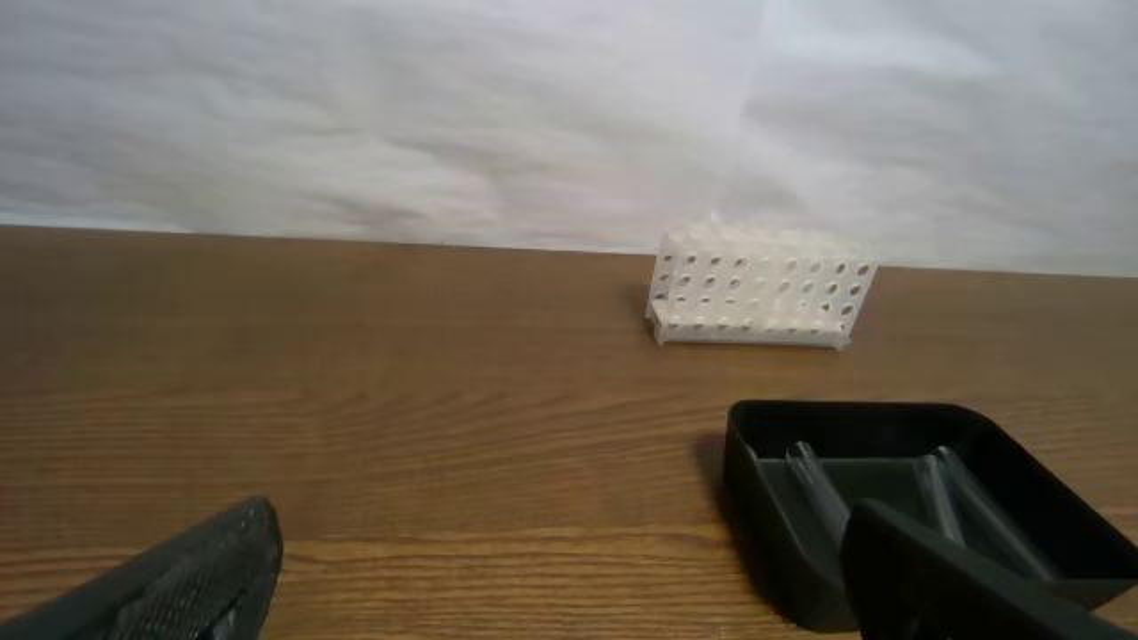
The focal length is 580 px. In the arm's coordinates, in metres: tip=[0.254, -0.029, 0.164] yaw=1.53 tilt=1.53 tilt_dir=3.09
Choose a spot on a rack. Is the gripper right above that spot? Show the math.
Rack: at (758, 290)
Where the gripper would land: below the image
Gap right in the image ≈ 0.174 m
Gap up in the image ≈ 0.376 m
Image right, in the arm's axes = (cos(yaw), sin(yaw)) = (cos(1.53), sin(1.53)) = (0.041, 0.999)
Image up, in the arm's axes = (-sin(yaw), cos(yaw)) = (-0.999, 0.041)
Move = gap right × image right + gap up × image up = 0.174 × (0.041, 0.999) + 0.376 × (-0.999, 0.041) = (-0.368, 0.189) m
New position = tip + move = (0.254, -0.029) + (-0.368, 0.189) = (-0.114, 0.160) m
Length of the move = √((-0.368)² + 0.189²) = 0.414 m
Lined up (within 0.02 m)? 0.414 ≥ 0.02, so no
